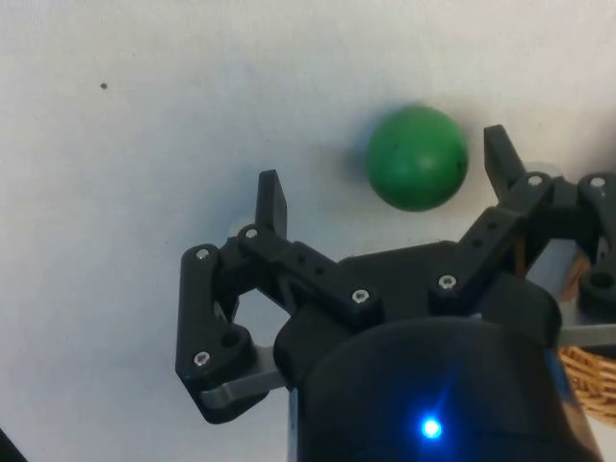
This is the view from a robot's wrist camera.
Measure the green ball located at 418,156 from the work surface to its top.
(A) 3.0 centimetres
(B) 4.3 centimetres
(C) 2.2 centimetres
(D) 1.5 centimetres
B
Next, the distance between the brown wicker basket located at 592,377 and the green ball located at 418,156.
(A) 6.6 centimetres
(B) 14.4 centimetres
B
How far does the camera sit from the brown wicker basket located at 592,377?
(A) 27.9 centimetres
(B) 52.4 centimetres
A
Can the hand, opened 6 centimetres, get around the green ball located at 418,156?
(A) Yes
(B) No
A
